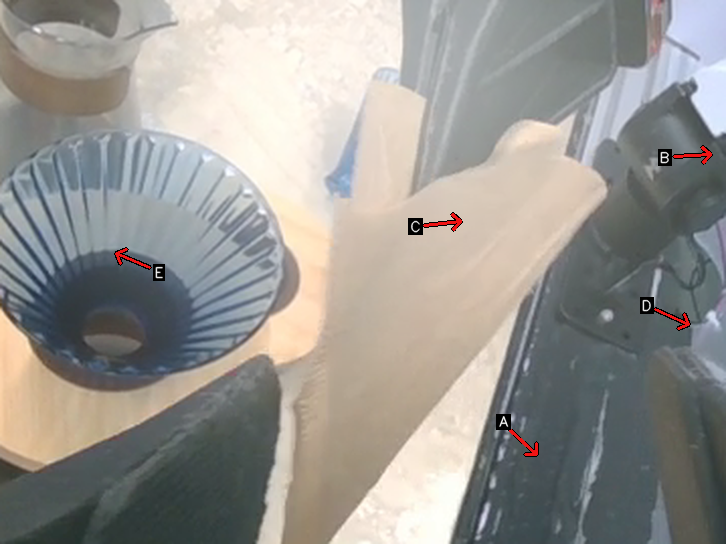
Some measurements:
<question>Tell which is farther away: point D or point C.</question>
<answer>Point D.</answer>
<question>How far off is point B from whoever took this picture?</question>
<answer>529mm.</answer>
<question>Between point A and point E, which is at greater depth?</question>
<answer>Point A.</answer>
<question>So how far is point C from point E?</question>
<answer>211mm.</answer>
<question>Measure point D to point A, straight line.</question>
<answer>183mm.</answer>
